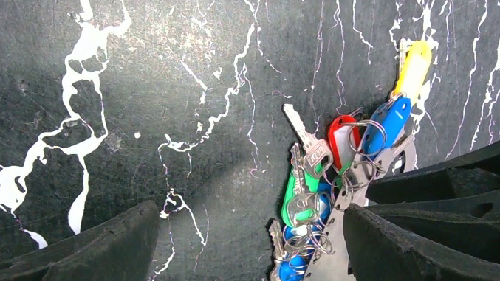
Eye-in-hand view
If a wiper moved rightward across the whole photo, which would it pass later, the silver key near [318, 151] or the yellow tag near [413, 71]?
The yellow tag.
With the camera looking straight north, which compass direction, east or west, leads from the yellow tag near [413, 71] toward the silver key near [318, 151]?
West.
